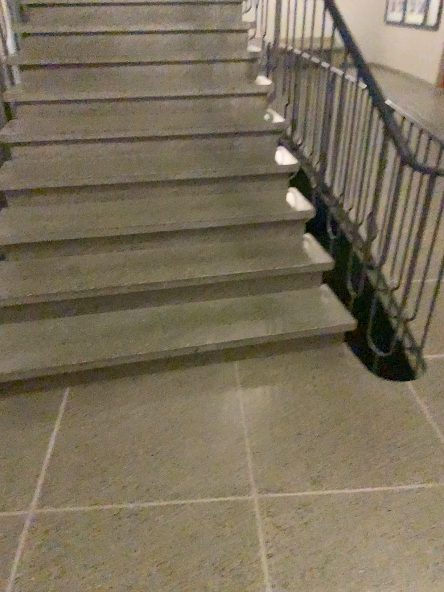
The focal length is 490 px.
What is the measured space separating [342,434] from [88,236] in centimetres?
152

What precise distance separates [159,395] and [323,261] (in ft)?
3.43

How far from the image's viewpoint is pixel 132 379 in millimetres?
2133

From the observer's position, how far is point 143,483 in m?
1.67

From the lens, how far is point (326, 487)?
1657mm

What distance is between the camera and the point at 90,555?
4.77 feet

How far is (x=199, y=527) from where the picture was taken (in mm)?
1531

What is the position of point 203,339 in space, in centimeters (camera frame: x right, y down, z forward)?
(-8, 22, 214)

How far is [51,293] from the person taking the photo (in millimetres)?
2240

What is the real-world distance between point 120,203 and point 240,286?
0.76 metres

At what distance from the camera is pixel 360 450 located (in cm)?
180

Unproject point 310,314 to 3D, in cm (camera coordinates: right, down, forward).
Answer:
(42, 12, 233)

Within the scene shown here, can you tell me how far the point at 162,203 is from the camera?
8.46 ft

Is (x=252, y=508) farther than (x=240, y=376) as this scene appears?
No

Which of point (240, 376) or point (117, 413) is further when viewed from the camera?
point (240, 376)

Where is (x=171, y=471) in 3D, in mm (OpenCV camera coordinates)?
(-174, 635, 1714)

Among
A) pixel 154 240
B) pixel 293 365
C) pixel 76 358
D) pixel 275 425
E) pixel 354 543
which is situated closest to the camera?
pixel 354 543

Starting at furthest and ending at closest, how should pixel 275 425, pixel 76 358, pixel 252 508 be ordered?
pixel 76 358, pixel 275 425, pixel 252 508

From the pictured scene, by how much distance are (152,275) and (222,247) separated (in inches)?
15.0

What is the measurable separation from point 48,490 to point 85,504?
15 centimetres

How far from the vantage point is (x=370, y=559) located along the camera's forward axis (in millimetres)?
1447

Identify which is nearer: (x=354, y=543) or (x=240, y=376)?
(x=354, y=543)

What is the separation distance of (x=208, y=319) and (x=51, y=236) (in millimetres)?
901
